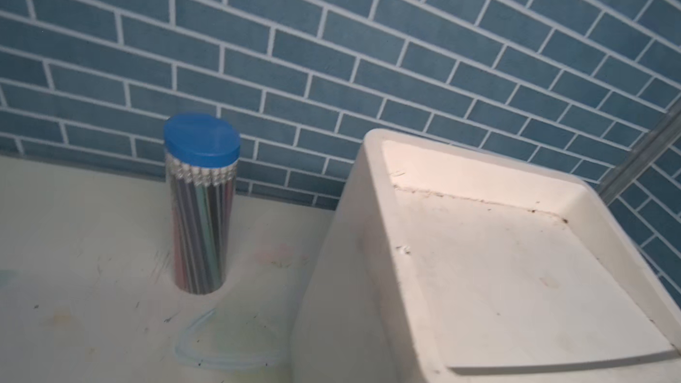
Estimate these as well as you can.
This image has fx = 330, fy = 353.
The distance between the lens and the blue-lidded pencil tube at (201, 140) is 305 millimetres.
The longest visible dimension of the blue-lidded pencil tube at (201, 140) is 207 millimetres.
